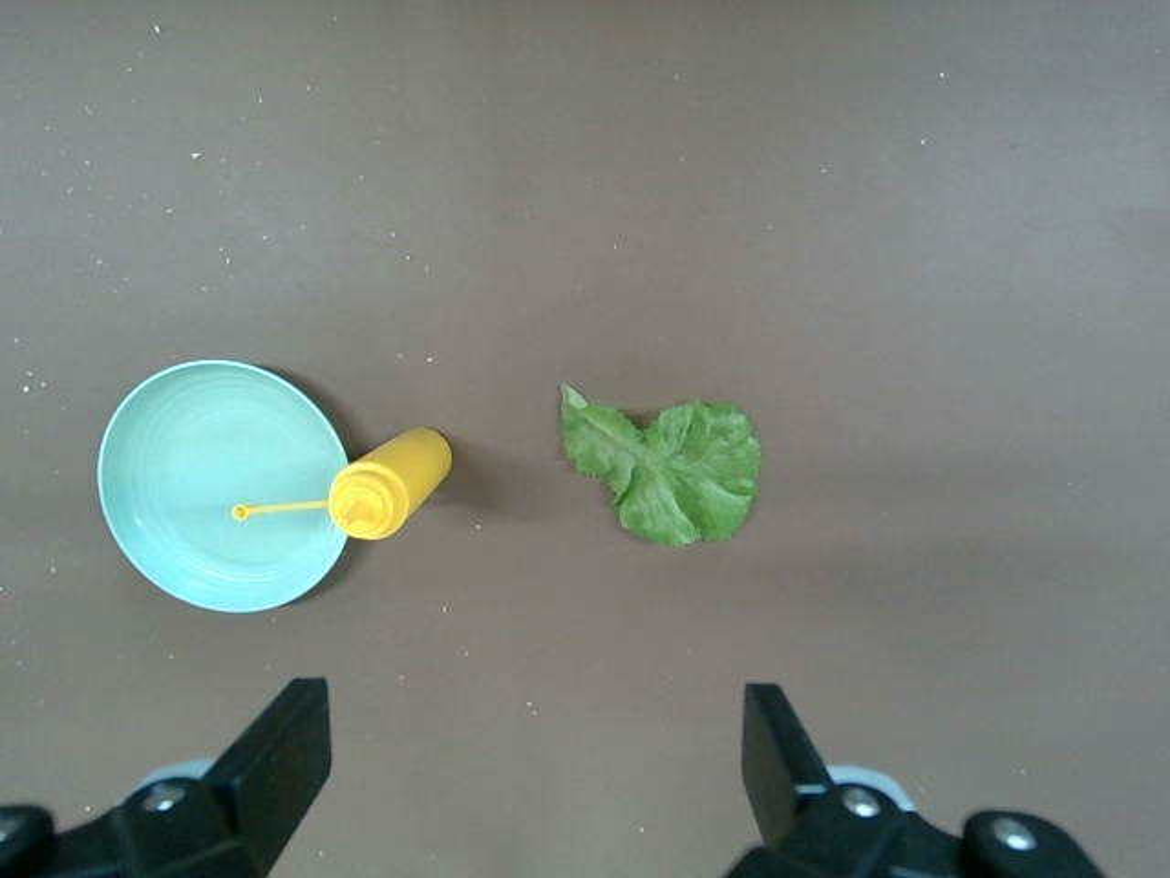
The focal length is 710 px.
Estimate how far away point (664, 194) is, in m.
0.517
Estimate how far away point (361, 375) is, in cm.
54.5
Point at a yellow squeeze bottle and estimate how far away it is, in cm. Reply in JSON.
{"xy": [388, 483], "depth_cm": 40.8}
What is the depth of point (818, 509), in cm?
55.5
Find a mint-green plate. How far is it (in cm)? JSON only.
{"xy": [209, 438], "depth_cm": 55.1}
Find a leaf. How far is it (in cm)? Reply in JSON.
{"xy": [680, 474], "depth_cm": 54.4}
